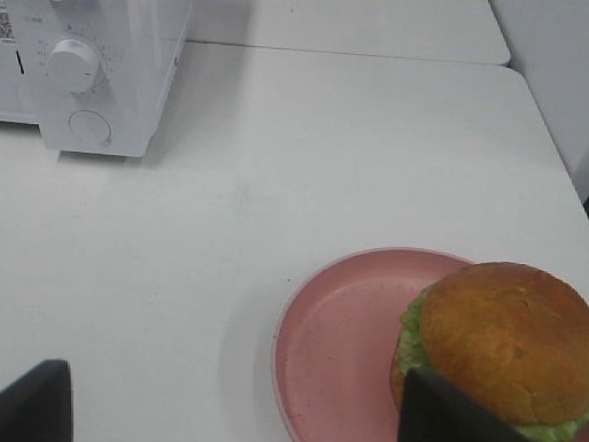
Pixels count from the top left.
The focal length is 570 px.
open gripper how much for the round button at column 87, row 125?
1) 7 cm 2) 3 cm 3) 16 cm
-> 2) 3 cm
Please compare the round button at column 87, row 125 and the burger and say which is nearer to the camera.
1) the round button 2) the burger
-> 2) the burger
